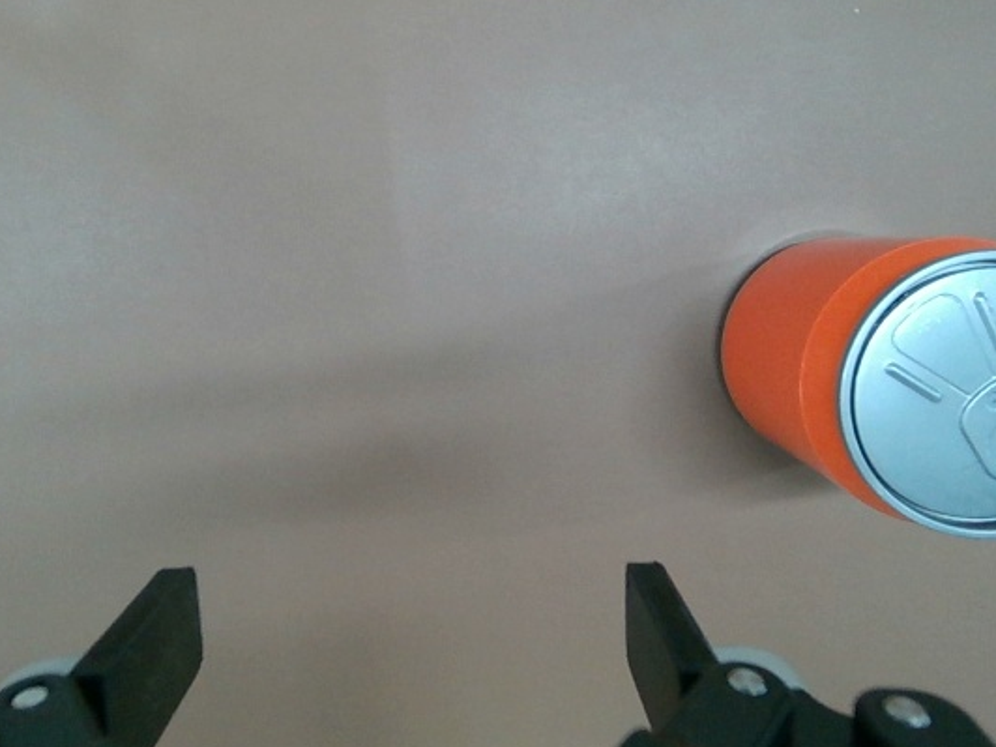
> What translation of the gripper, in its own frame, lands the fingertips on the can (cm)?
25.8 cm to the right, then 0.4 cm up, then 24.4 cm forward
